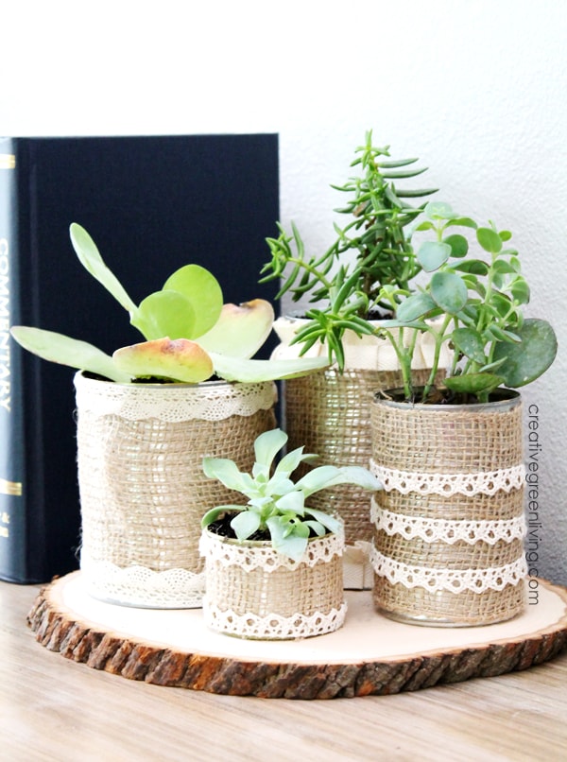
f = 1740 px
Question: Which is farther from the spot the photo was taken from, pixel (548, 114) or pixel (196, 63)?
Answer: Of pixel (548, 114) and pixel (196, 63), the camera is farther from pixel (196, 63).

Question: How far are the tall burlap planter at (344, 424) and the jade plant at (170, 331) from each other? [millimeters]
Answer: The straight-line distance between the tall burlap planter at (344, 424) and the jade plant at (170, 331) is 108 millimeters.

Question: How far is the tall burlap planter at (344, 424) from where the picture was taken? [millimeters]
Answer: The camera is separated from the tall burlap planter at (344, 424) by 935 millimeters.

